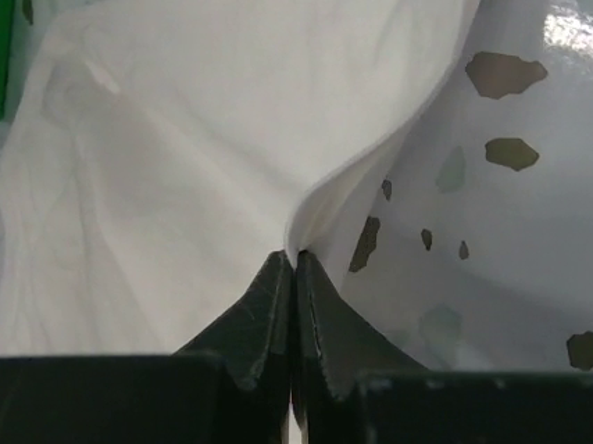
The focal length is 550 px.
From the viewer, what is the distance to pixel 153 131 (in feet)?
0.797

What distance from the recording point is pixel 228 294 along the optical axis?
0.712ft

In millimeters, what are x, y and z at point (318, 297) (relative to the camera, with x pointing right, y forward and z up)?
(4, 106, -15)

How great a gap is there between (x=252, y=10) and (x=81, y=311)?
0.678 feet

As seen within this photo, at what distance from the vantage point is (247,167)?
205mm

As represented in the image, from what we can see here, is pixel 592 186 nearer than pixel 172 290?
Yes

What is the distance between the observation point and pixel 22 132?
1.115ft

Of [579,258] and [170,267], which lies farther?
[170,267]

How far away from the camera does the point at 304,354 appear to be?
8.1 centimetres

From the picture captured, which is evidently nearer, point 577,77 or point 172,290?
point 577,77

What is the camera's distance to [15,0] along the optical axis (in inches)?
13.19

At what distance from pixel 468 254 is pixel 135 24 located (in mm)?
181

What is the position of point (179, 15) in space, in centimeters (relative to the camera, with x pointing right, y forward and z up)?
(-4.8, 22.3, 8.6)

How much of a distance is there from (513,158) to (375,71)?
0.049 meters

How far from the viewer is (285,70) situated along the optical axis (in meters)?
0.188

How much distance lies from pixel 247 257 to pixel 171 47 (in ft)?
0.317

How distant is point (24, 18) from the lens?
1.084ft

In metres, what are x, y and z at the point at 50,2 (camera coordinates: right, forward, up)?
(-0.139, 0.303, 0.125)

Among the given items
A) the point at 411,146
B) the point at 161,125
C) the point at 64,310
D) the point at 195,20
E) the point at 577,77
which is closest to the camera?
the point at 577,77

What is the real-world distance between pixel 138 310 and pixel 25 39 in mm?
192

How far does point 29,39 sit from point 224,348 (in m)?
0.318

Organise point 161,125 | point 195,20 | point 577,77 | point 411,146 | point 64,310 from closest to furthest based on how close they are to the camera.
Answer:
point 577,77
point 411,146
point 195,20
point 161,125
point 64,310

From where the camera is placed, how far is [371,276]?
0.177m
